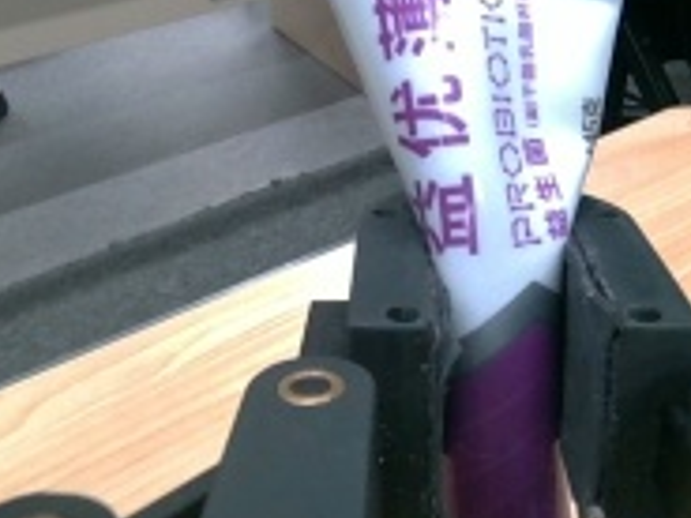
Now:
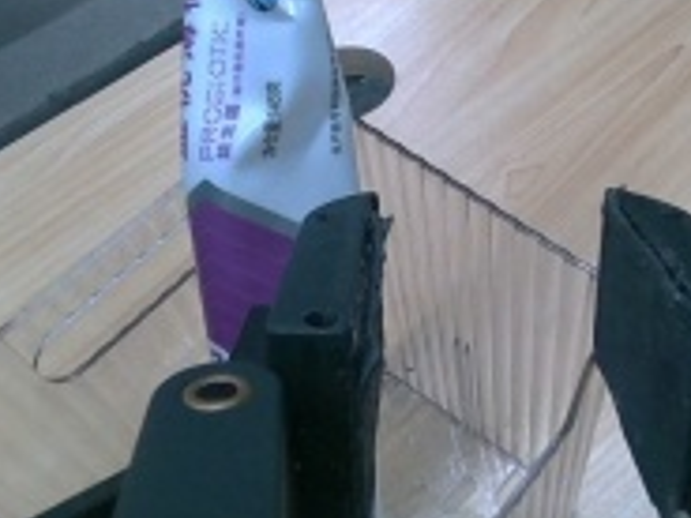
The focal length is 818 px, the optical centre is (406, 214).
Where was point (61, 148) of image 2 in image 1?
[174, 352]
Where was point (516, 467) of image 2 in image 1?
out of view
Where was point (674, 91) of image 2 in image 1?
out of view
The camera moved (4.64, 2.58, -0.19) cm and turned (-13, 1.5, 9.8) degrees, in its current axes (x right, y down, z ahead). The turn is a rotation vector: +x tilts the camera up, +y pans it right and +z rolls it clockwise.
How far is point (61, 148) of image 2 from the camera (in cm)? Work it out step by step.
Match in image 1: (174, 352)
Lens distortion: small
Corrected for the turn = (174, 352) rotated by (13, -1.5, -9.8) degrees = (166, 205)
Shift in x = 166 - 61 = 105 px
Pixels from centre = 166 - 406 = -240 px
Depth = (focal length * move right - pixels from centre * move ahead) / shift = (818 * 4.64 - (-240) * (-0.19)) / 105 = (3795.52 - 45.6) / 105 = 3749.92 / 105 = 35.7 cm
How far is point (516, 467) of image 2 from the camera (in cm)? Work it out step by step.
Match in image 1: out of view, so can't triangulate
Depth: about 24.0 cm
